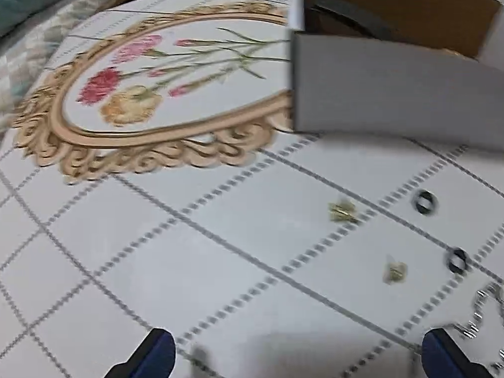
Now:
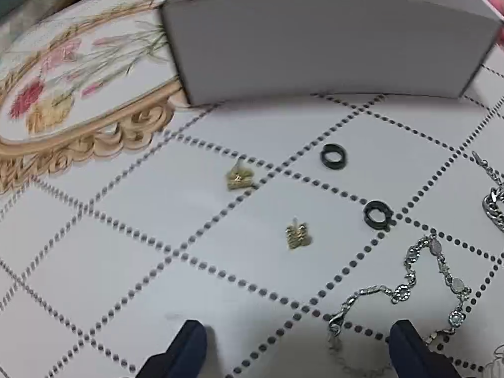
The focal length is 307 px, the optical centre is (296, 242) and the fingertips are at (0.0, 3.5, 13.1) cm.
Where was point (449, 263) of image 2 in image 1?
out of view
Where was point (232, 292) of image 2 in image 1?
[330, 317]
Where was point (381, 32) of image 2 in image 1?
[480, 96]
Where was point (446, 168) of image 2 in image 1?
out of view
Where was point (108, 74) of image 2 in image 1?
[198, 78]
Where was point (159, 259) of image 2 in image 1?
[260, 278]
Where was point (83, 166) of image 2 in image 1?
[173, 171]
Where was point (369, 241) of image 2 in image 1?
[447, 282]
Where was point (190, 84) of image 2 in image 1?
[300, 110]
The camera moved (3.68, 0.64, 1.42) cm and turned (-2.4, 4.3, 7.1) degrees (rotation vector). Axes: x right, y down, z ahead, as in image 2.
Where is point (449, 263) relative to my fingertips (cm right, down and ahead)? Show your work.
Match in image 1: out of view, so can't triangulate
Estimated depth ~ 13.7 cm
Right of the camera ~ 7.5 cm
Down from the camera ~ 1.0 cm
Offset = (right, down, depth) - fingertips = (7.5, 1.0, 13.7) - (0.0, 3.5, 13.1) = (7.5, -2.5, 0.6) cm
Between the fingers? no
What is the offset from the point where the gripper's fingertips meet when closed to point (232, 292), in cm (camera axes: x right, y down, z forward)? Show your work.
Match in image 1: (330, 317)
Lens distortion: small
With the camera's turn undone = (330, 317) rotated by (2.4, -4.3, -7.1) degrees = (315, 300)
Shift in x = 315 - 232 = 83 px
Pixels from centre = 315 - 296 = 19 px
Depth = (focal length * move right - pixels from centre * move ahead) / shift = (307 * 3.68 - 19 * 1.42) / 83 = (1129.76 - 26.98) / 83 = 1102.78 / 83 = 13.3 cm
Right of the camera = (x - centre x) * depth / focal length = (232 - 296) * 13.3 / 307 = -2.8 cm
Down from the camera = (y - centre y) * depth / focal length = (292 - 242) * 13.3 / 307 = 2.2 cm
Offset = (right, down, depth) - fingertips = (-2.8, 2.2, 13.3) - (0.0, 3.5, 13.1) = (-2.8, -1.3, 0.2) cm
Between the fingers? maybe
